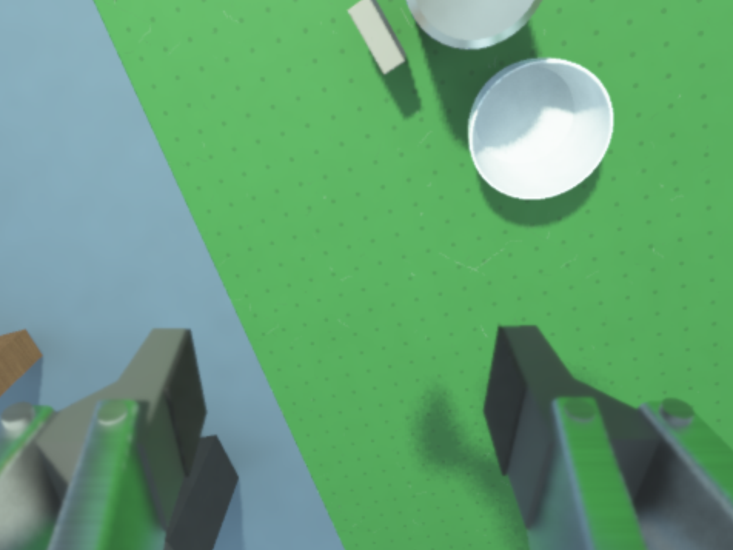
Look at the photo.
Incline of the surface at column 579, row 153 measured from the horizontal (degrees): 83 degrees
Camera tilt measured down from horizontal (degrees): 64 degrees
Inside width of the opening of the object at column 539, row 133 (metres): 0.079 m
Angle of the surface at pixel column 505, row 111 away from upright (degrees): 90 degrees
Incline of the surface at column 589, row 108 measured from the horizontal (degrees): 81 degrees
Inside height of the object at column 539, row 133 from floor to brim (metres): 0.054 m
